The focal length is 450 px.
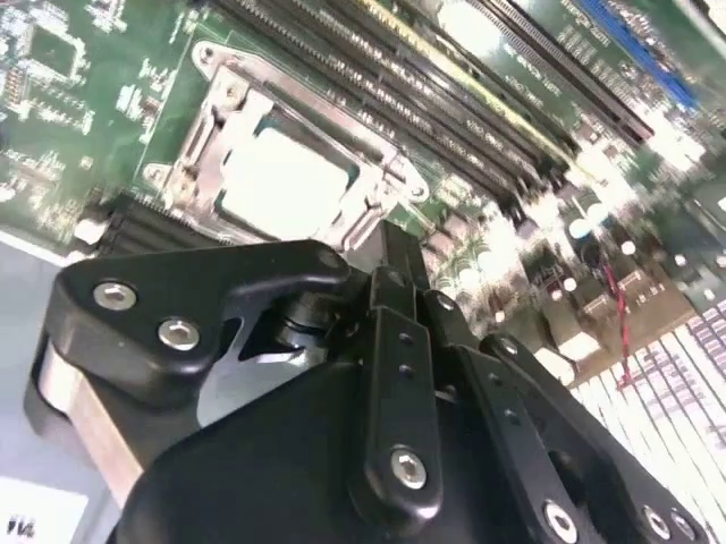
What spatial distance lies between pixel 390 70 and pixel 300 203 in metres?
0.063

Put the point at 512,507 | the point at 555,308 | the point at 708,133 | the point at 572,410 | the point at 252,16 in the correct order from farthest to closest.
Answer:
1. the point at 555,308
2. the point at 708,133
3. the point at 252,16
4. the point at 572,410
5. the point at 512,507

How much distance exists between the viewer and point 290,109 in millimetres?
165

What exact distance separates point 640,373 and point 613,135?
10.3 centimetres

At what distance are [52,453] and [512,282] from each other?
0.207 metres

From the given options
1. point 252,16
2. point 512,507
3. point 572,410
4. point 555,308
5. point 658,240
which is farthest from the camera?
point 555,308

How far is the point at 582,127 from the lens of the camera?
171 mm

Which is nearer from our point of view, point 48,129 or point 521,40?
point 521,40

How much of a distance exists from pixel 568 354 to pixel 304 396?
0.589 feet

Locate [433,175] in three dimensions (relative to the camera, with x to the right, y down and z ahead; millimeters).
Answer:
(30, -39, 186)

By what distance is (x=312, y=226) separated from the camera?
0.195 metres

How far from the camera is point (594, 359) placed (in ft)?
0.708

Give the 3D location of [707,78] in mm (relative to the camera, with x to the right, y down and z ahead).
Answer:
(93, -51, 119)

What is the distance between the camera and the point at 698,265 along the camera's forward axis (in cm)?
18.8

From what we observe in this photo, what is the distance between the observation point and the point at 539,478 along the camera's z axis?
0.229 feet

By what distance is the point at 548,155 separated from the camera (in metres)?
0.175

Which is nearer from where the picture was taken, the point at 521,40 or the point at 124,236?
the point at 521,40

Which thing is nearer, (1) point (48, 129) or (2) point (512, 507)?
(2) point (512, 507)

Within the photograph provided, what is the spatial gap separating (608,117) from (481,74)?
0.158 feet

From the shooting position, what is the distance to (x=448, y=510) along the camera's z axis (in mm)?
66

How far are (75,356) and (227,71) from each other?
0.122 m

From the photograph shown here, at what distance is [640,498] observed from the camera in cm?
7.9

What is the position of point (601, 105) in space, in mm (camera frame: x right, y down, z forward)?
(86, -58, 158)
